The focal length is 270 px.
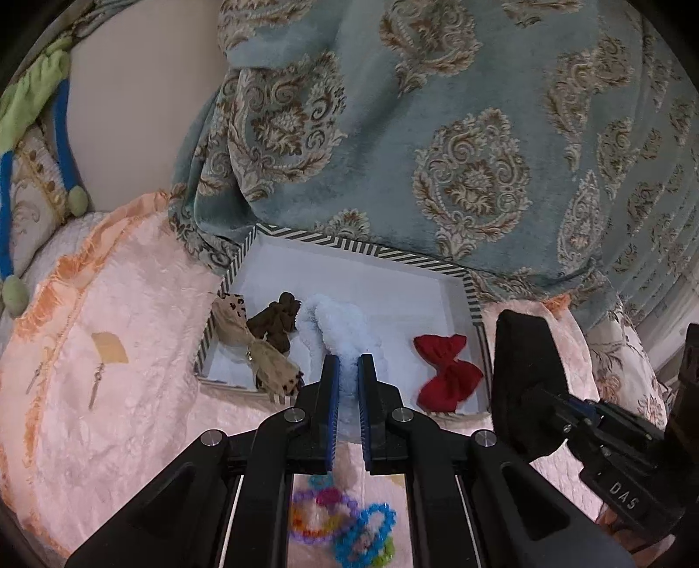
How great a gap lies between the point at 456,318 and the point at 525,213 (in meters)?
0.225

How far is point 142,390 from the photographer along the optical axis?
21.0 cm

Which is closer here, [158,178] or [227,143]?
[227,143]

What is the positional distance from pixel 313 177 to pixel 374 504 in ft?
1.304

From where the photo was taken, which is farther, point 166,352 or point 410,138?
point 410,138

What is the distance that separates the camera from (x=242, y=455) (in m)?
0.064

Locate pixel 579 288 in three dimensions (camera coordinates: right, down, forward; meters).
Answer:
(0.548, -0.011, 0.469)

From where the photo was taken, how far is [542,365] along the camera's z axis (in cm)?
13.0

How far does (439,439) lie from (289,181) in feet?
1.226

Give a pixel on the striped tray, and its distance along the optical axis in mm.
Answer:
(474,301), 359 mm

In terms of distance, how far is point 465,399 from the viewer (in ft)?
0.895

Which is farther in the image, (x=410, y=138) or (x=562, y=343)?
(x=562, y=343)

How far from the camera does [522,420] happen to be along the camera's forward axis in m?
0.124

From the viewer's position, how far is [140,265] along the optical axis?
0.304 meters

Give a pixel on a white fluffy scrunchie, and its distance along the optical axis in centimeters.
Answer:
(345, 332), 14.3 centimeters

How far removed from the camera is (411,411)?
0.080m

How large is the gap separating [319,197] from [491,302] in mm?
314

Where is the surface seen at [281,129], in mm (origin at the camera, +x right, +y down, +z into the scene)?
(-99, -236, 326)

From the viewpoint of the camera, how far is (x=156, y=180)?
1.295 feet
